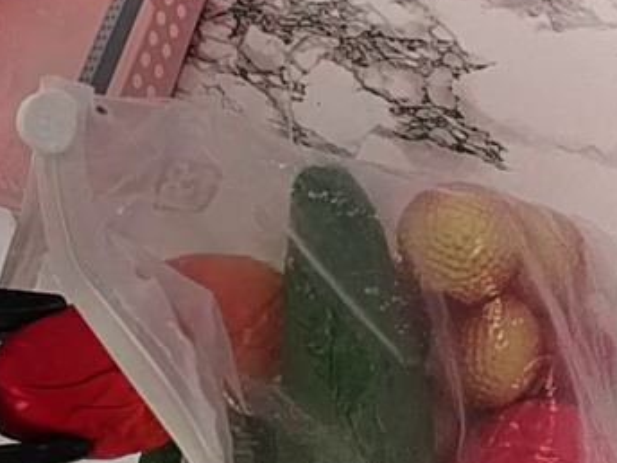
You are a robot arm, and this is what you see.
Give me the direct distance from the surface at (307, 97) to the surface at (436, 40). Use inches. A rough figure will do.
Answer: 3 in
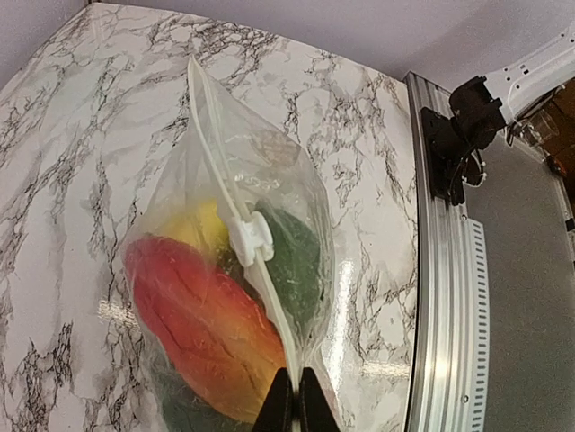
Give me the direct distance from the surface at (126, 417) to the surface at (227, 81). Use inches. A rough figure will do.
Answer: 18 in
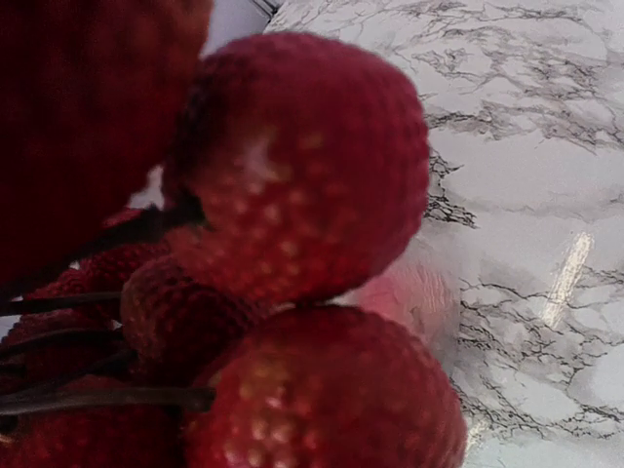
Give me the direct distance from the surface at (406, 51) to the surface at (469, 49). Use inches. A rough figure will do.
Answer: 3 in
